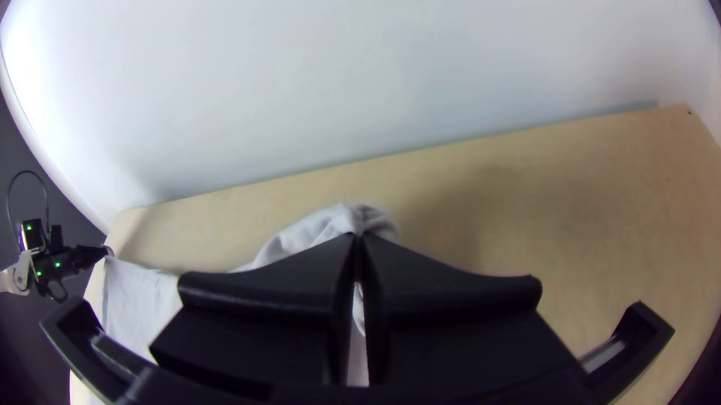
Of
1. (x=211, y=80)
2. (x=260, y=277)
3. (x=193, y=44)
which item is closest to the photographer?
(x=260, y=277)

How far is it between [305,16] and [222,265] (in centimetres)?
23.3

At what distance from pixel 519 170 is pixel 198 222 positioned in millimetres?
343

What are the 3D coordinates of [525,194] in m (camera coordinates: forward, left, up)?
(0.148, -0.112, -0.016)

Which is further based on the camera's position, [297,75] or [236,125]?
[236,125]

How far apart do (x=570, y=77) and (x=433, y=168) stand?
6.94 inches

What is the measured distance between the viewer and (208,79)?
0.221 m

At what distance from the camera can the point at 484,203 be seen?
0.518ft

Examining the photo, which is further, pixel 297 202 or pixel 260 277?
pixel 297 202

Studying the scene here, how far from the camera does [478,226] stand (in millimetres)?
149

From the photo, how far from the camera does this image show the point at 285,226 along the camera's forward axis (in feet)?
0.702

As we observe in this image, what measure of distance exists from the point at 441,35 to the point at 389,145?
12.6cm

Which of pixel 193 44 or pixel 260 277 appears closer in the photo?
pixel 260 277

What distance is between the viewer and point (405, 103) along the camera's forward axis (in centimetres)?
23.1

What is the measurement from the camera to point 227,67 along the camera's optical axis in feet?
0.694

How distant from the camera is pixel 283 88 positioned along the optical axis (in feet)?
0.751

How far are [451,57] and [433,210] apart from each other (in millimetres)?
127

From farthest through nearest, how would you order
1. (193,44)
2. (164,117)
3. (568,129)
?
(164,117) → (193,44) → (568,129)

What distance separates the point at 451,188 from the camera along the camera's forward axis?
0.177 metres

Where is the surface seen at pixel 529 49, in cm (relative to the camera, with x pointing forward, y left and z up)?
(17.1, -14.9, 10.7)

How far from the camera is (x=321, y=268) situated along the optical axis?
2.38 inches

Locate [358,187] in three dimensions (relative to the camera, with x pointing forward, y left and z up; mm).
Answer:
(213, 0, -14)

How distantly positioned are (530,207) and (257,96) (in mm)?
253
